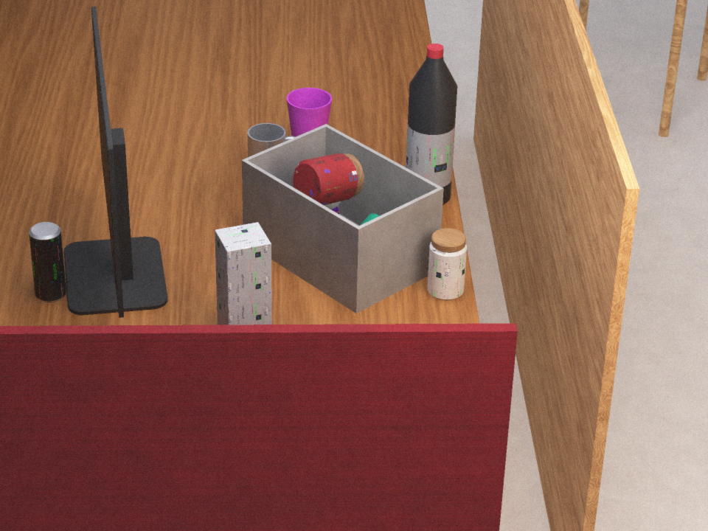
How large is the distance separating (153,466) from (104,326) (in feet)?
0.855

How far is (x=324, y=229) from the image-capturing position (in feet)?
9.580

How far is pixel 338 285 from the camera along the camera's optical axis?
9.680 ft

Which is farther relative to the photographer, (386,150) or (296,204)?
(386,150)

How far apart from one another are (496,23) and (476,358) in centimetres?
183.4

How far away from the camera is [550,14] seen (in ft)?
11.169

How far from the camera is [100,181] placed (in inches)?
129.30

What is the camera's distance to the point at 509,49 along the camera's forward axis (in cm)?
399.7

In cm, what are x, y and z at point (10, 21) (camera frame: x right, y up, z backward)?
(-76.7, 54.6, -385.4)

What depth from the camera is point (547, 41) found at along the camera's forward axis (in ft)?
11.295

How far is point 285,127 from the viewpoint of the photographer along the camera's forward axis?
3.474m

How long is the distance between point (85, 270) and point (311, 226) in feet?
1.343

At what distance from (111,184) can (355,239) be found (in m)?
0.449

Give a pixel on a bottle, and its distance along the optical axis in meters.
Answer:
(432,121), 3.131 meters

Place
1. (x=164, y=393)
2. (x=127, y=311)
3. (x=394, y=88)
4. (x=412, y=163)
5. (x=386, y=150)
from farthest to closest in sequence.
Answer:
(x=394, y=88)
(x=386, y=150)
(x=412, y=163)
(x=127, y=311)
(x=164, y=393)

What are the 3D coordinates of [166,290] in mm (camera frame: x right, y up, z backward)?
(-323, -43, -2971)

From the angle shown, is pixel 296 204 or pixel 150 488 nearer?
pixel 150 488

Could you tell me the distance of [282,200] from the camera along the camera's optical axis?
2981 mm
